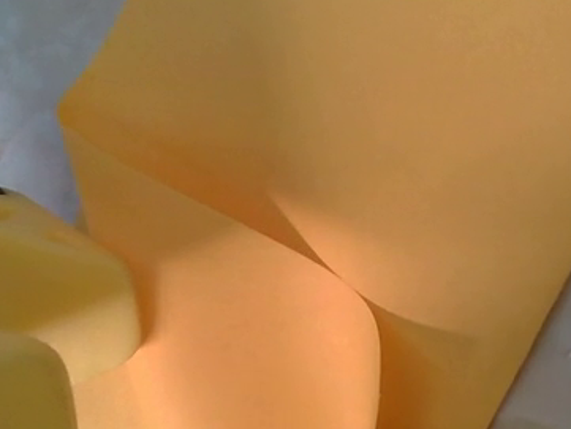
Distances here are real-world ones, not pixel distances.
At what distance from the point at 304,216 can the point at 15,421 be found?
4.5 cm

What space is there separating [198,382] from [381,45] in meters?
0.067

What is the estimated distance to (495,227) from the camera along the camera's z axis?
0.226 feet

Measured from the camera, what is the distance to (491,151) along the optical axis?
0.069 m

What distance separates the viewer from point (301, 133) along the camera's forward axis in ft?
0.299

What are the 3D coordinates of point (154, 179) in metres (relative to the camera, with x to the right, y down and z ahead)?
(-0.023, -0.006, 0.117)

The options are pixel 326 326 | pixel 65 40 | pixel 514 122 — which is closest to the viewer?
pixel 514 122

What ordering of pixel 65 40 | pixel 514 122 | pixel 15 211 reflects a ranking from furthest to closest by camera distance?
pixel 65 40
pixel 15 211
pixel 514 122

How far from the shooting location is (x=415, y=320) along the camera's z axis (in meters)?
0.078

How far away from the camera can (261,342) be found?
0.329 ft

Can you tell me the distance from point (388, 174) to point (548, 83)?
0.076ft

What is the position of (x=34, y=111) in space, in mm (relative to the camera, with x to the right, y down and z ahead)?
(-56, -23, 151)

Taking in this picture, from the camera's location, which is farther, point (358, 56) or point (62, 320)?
point (62, 320)

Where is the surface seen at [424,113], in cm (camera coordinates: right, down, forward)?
(1.7, -1.2, 7.5)

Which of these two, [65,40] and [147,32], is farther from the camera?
[65,40]

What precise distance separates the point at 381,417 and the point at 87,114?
0.086 m

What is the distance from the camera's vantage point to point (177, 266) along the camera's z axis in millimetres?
114

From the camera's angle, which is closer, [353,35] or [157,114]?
[353,35]

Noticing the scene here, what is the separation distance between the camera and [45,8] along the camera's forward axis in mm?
143

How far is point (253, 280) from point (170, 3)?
49 mm

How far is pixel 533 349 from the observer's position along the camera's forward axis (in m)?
0.068

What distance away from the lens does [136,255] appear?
123 millimetres
